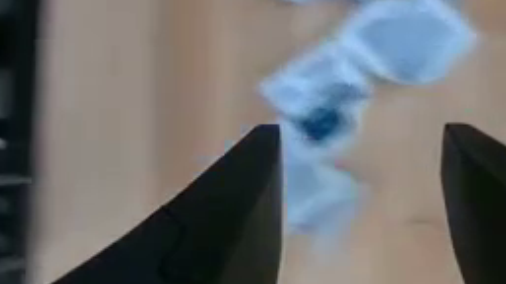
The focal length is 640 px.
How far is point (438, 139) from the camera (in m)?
0.316
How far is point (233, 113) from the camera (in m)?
0.332
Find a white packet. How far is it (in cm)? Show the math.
Location: (408, 36)
Endpoints: (373, 2), (444, 73)
Apparent size = √((444 − 373)² + (73 − 2)²) = 100 px
True size ≈ 5.0 cm
Distance = focal length × true size / apparent size = 640 × 5.0 / 100 = 32.0 cm
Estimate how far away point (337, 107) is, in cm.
32.1
